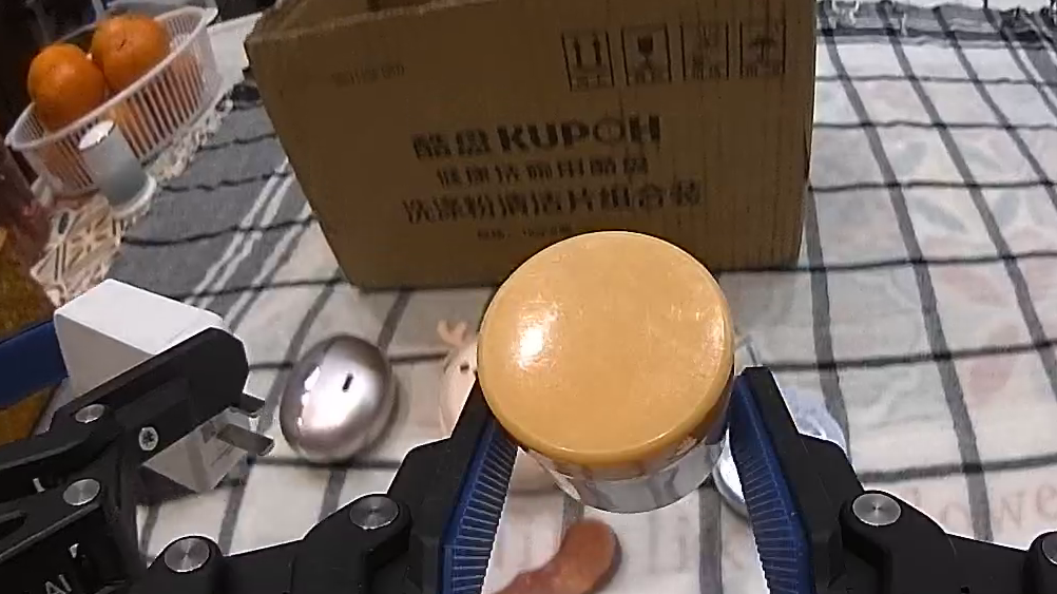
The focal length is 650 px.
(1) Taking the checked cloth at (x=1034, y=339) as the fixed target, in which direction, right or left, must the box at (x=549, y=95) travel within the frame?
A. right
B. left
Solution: A
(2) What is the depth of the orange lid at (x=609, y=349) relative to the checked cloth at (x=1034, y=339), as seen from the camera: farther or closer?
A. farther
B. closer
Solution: B
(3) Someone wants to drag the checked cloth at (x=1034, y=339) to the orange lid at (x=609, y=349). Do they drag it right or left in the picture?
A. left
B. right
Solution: A
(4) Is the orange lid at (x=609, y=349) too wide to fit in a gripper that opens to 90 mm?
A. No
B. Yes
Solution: A
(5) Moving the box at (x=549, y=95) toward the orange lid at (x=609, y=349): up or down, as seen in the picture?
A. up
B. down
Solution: B
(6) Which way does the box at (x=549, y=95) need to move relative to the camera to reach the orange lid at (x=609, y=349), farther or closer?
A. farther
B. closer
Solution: B
